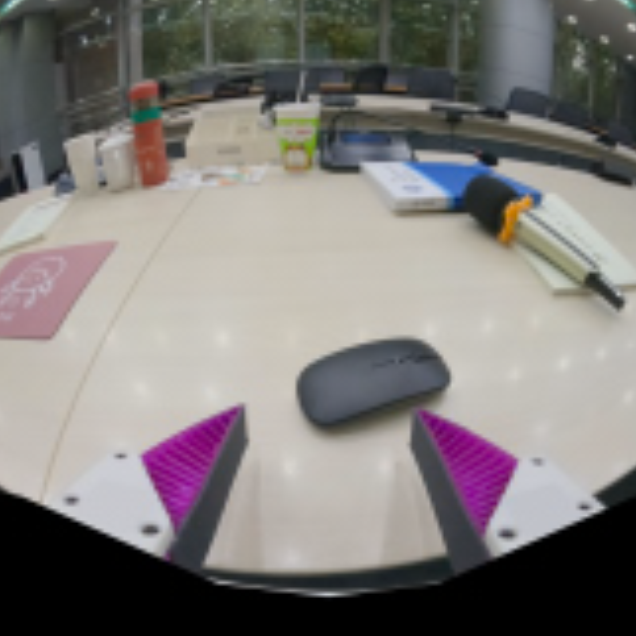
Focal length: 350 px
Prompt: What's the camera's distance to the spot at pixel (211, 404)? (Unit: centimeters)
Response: 24.0cm

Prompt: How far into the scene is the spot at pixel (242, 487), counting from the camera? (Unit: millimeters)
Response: 191mm

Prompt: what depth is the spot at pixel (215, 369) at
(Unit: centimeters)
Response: 26.6cm

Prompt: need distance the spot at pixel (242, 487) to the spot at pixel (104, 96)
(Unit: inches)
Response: 227.2in

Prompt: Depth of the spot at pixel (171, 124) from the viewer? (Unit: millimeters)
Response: 1520mm

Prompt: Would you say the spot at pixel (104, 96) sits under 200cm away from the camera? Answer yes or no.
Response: No

